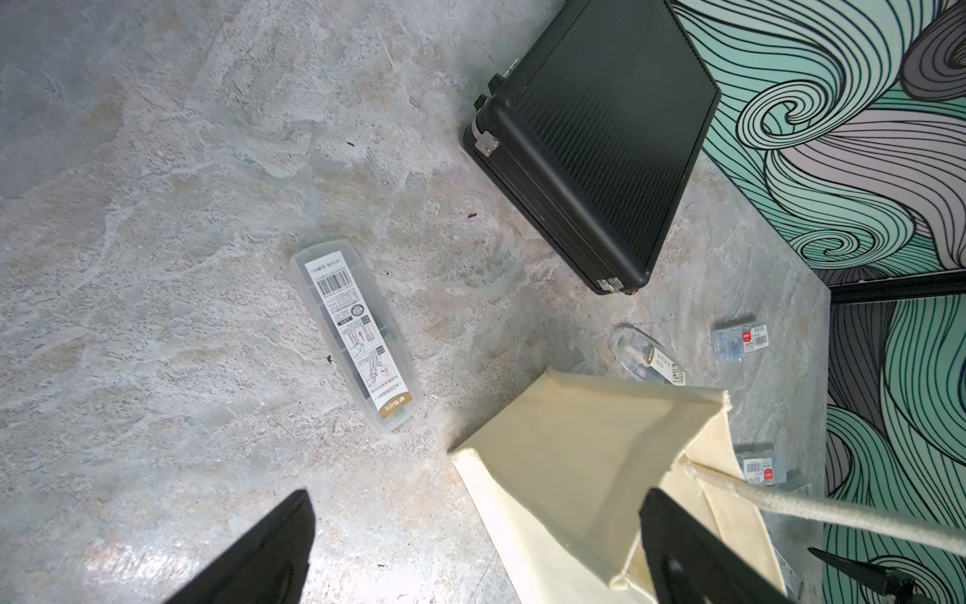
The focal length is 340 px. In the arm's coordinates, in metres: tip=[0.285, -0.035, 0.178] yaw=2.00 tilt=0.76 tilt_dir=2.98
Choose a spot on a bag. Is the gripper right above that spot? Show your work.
Bag: pixel (575, 460)
Where the gripper would land: (367, 416)
Offset right in the picture ≈ 0.111 m
Offset up in the picture ≈ -0.022 m
Picture right, in the arm's axes = (cos(yaw), sin(yaw)) = (cos(2.00), sin(2.00)) = (-0.416, 0.909)
Picture up, in the arm's axes = (-sin(yaw), cos(yaw)) = (-0.909, -0.416)
Move = offset right × picture right + offset up × picture up = 0.111 × (-0.416, 0.909) + (-0.022) × (-0.909, -0.416) = (-0.026, 0.110) m
Goal = tip + move = (0.285, -0.035) + (-0.026, 0.110) = (0.259, 0.075) m
Length of the move = √((-0.026)² + 0.110²) = 0.113 m
Lined up (within 0.02 m)? 0.113 ≥ 0.02, so no
